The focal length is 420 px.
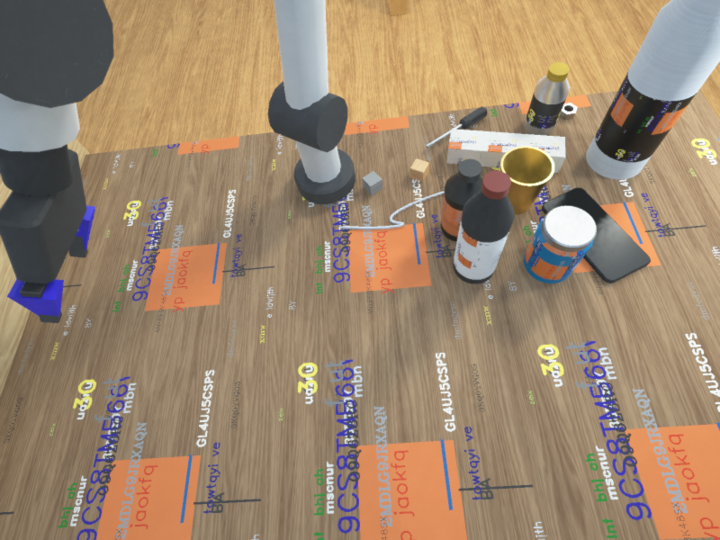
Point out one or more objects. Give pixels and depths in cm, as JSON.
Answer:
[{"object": "nut", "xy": [568, 112], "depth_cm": 73.5}, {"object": "screwdriver", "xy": [464, 122], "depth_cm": 74.5}, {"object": "box", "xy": [499, 145], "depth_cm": 68.6}, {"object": "cup", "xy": [526, 171], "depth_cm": 64.9}]

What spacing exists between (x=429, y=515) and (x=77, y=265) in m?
0.676

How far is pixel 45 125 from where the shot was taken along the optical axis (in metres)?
0.261

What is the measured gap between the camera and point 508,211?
0.487 metres

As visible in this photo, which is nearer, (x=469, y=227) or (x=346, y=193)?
(x=469, y=227)

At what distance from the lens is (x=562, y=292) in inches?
23.47

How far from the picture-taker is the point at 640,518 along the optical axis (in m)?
0.465

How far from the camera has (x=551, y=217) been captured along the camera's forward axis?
0.536m

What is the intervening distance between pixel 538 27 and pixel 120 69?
2.282 metres

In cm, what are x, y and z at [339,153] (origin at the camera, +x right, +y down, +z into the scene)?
(-3.5, -20.1, 72.0)

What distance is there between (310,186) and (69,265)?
0.437m

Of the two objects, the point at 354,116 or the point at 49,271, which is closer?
the point at 49,271

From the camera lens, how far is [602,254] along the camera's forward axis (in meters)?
0.608

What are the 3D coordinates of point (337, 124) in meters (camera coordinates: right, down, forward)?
(-0.032, -0.211, 0.606)

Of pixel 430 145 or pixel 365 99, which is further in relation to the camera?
pixel 365 99

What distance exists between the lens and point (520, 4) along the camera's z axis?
2231 millimetres

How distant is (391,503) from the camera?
498 millimetres

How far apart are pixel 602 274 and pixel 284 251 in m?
0.478
